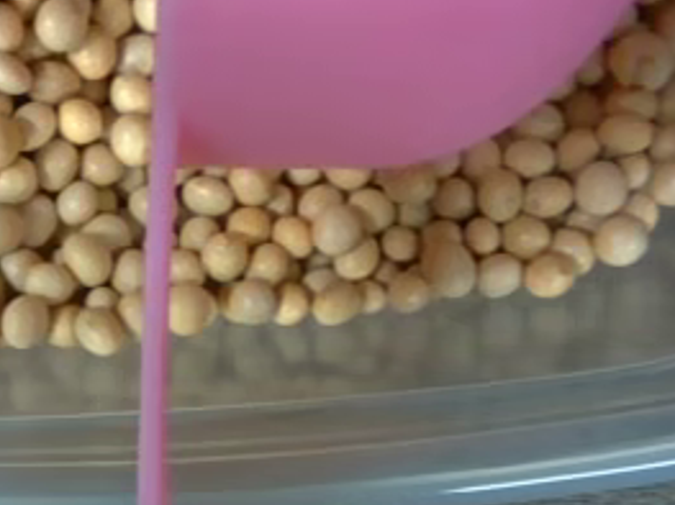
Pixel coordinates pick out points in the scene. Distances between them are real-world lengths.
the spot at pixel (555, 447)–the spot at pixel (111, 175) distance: 6.6 centimeters.
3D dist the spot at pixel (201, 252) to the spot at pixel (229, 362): 3.2 centimeters.
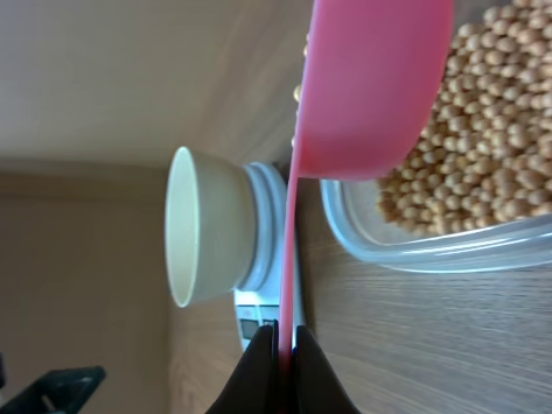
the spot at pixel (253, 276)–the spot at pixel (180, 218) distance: 14.5 centimeters.
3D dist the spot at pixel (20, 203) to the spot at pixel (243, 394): 117.4 centimeters.
